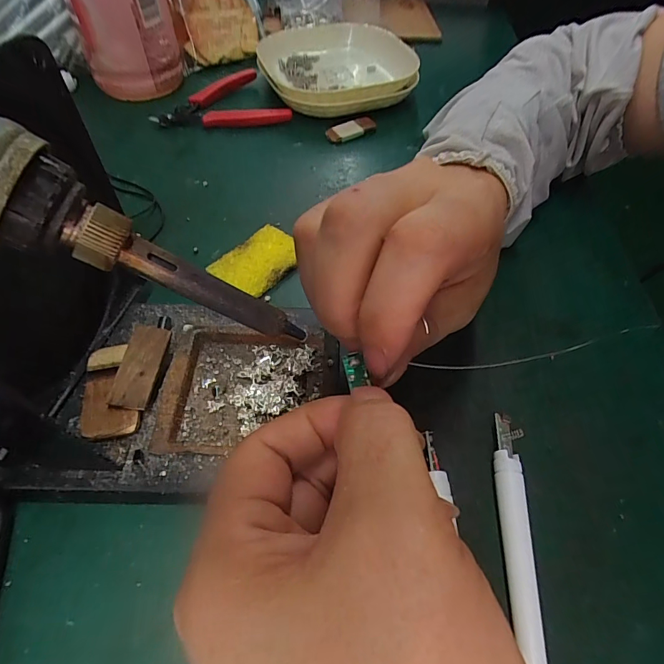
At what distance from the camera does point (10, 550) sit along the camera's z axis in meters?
0.163

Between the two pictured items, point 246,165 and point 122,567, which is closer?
point 122,567

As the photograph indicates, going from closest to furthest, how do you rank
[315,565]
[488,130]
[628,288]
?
[315,565], [488,130], [628,288]

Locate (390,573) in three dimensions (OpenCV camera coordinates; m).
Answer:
(0.010, 0.041, 0.068)

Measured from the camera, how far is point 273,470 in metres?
0.115

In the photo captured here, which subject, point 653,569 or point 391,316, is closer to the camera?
point 391,316

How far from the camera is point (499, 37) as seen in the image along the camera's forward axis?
1.942 ft

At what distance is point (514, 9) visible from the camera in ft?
1.965

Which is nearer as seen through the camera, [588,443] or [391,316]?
[391,316]

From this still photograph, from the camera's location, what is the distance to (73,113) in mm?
164

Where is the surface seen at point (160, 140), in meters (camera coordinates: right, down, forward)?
(-0.143, -0.159, 0.337)

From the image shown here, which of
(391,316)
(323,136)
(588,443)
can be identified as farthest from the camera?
(323,136)

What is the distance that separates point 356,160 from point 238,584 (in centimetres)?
32.0

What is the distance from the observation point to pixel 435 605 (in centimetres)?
6.5

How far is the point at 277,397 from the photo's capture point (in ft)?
0.644

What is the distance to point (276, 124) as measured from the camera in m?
0.359

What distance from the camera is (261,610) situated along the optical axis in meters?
0.076

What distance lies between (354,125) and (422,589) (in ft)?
1.194

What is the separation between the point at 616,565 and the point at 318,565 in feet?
0.505

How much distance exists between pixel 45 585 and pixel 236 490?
0.113 m

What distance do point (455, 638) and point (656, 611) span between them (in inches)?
6.01

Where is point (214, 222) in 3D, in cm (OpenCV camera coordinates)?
(-8.2, -7.6, 28.1)

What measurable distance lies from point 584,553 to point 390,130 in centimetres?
34.9
